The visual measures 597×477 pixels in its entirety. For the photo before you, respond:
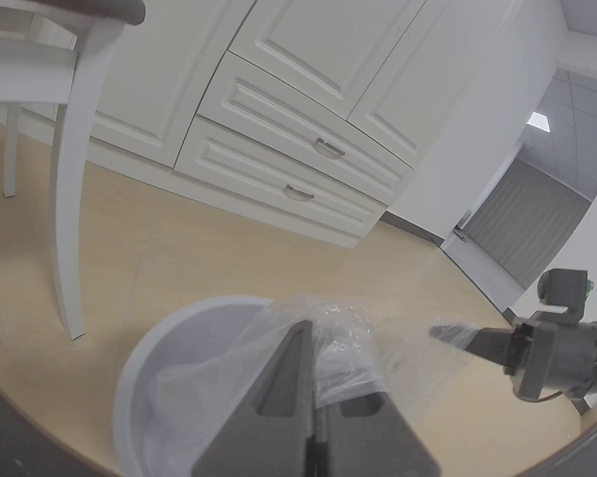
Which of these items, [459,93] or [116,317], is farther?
[459,93]

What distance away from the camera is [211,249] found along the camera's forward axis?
0.608 m

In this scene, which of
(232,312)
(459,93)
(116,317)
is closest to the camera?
(232,312)

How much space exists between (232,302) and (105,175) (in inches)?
25.16

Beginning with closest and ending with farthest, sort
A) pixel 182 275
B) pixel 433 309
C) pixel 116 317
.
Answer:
pixel 116 317
pixel 182 275
pixel 433 309

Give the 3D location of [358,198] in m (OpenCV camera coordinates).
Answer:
(0.225, -0.147, 0.871)

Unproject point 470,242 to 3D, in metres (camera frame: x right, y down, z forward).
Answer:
(3.769, 0.200, 4.502)

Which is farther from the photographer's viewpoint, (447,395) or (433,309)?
(433,309)

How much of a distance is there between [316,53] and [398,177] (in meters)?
0.546

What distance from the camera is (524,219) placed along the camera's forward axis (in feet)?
13.589

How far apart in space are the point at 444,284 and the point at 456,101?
1.117m

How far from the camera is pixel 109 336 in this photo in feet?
1.029

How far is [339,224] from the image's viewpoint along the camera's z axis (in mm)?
934

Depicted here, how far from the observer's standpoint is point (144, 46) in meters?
0.399

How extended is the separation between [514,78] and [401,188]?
1731mm

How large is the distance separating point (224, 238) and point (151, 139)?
346 millimetres

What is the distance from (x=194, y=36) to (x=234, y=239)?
555 mm

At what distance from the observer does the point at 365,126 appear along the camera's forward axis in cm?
68.7

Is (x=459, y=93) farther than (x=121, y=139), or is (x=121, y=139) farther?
(x=459, y=93)

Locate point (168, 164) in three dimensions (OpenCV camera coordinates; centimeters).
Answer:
(-37.9, -20.5, 61.8)

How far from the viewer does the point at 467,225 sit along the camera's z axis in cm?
528.9

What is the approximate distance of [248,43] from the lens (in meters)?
0.461

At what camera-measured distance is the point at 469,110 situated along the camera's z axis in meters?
1.310
